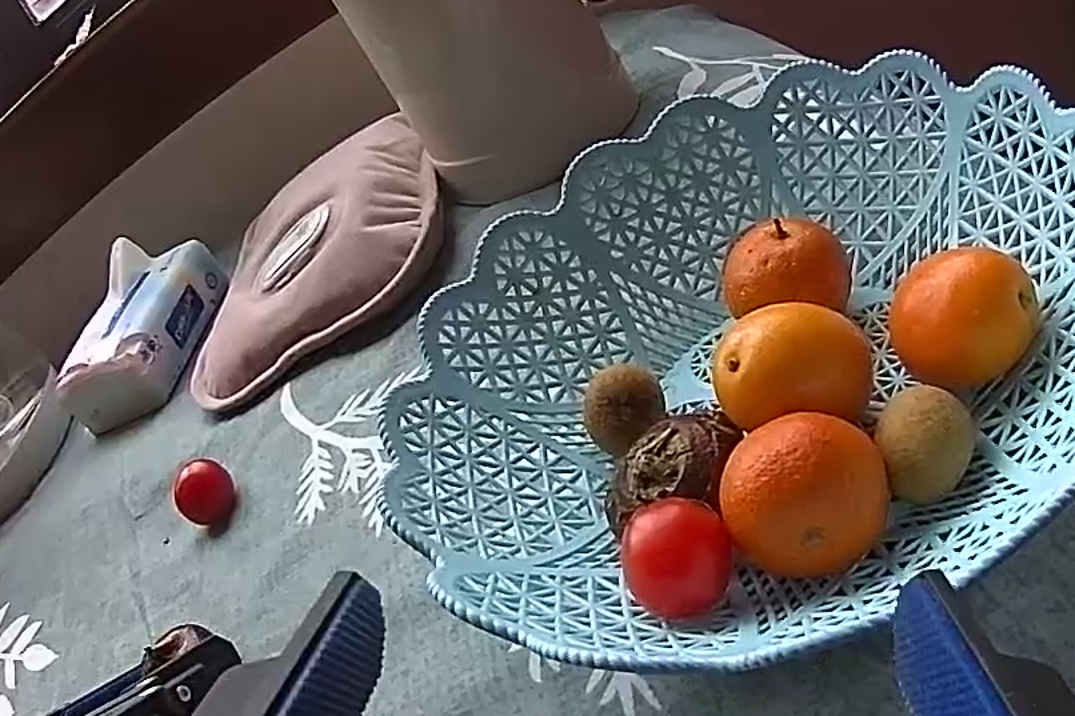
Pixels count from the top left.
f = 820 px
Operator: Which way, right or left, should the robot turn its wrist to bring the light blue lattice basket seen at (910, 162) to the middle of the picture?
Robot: right
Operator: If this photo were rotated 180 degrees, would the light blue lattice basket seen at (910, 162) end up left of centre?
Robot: yes
